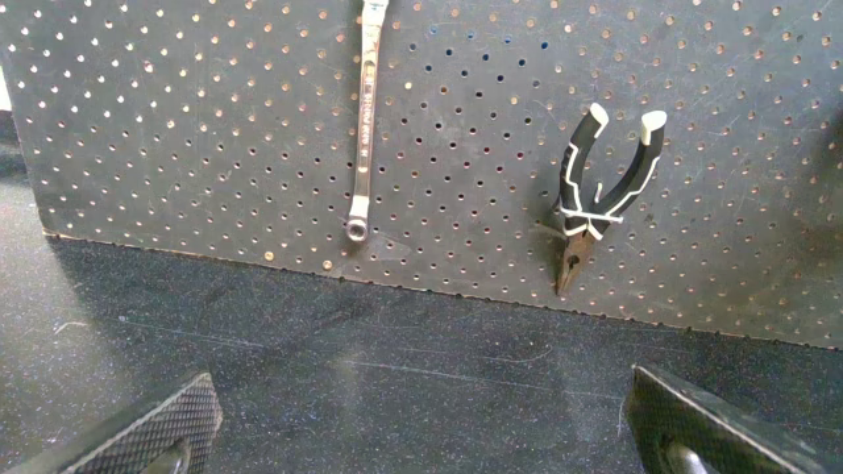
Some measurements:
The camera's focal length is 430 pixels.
Operator: Could you tell me how far to the left or right the pegboard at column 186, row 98 is from the fingers? Give it in centimetres.
Robot: left by 18.9
Operator: what's the forward distance to the pegboard from the fingertips along the tool axis
Give it in centimetres.
Robot: 25.4
Operator: Report the pegboard's offset above or below the gripper's aim line in the gripper's frame. Give it in centimetres.
Robot: up by 2.5
